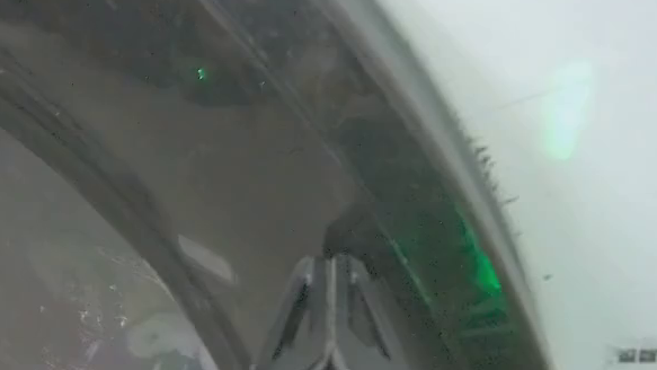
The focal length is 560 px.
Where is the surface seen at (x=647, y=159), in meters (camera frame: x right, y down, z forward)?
(0.070, -0.006, 0.123)

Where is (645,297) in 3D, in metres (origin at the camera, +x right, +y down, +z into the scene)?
(0.078, 0.028, 0.134)

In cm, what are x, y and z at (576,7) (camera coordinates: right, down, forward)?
(5.0, -3.6, 11.7)

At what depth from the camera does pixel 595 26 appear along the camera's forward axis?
0.117 metres

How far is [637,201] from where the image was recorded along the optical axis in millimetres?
127

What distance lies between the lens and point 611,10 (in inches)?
4.54

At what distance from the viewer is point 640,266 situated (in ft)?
0.433

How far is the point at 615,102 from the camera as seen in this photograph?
12.1 cm

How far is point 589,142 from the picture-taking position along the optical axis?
0.125 meters

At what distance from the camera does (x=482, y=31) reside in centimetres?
12.3

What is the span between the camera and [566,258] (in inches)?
5.35

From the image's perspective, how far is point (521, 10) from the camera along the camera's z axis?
4.70 inches
